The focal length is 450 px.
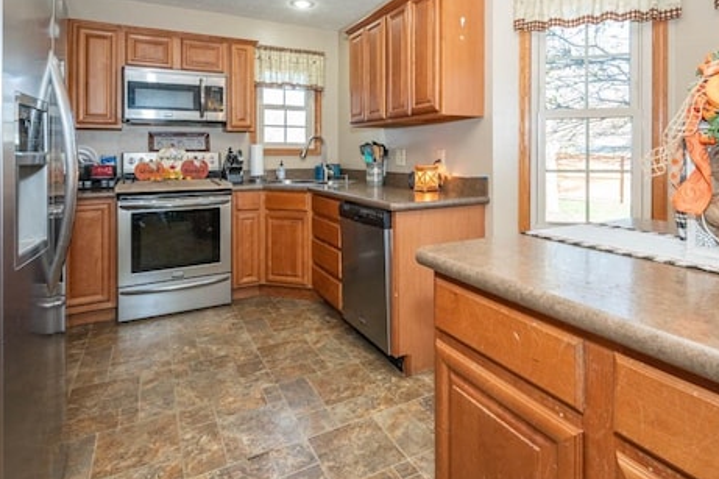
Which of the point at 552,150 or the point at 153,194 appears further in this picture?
the point at 153,194

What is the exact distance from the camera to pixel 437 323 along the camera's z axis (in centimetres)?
113

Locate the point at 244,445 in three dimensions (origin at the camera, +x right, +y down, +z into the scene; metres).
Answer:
(-0.47, 0.84, 1.93)

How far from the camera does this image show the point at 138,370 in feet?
8.58

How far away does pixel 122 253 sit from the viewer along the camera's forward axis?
10.7 feet

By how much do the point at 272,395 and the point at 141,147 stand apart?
267 cm

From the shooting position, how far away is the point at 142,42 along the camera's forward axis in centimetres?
361

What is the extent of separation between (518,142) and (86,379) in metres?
2.73

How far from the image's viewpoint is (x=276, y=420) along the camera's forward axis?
2102mm

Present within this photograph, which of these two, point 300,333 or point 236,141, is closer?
point 300,333

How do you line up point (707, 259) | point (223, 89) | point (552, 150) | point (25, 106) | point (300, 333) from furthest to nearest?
1. point (223, 89)
2. point (300, 333)
3. point (552, 150)
4. point (25, 106)
5. point (707, 259)

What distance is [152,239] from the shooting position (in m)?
3.33

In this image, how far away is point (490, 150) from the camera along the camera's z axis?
2598 mm

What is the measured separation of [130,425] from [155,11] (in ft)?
10.8

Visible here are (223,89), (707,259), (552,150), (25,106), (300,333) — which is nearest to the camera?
(707,259)

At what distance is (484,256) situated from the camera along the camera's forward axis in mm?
1061

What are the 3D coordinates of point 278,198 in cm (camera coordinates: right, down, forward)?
(-65, -34, 372)

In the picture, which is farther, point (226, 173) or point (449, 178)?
point (226, 173)

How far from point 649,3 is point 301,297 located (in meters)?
3.08

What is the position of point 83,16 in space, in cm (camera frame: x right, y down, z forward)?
(-217, -177, 360)

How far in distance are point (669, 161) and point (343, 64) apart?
387 centimetres

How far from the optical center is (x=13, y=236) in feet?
3.41

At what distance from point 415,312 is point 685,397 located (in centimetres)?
196
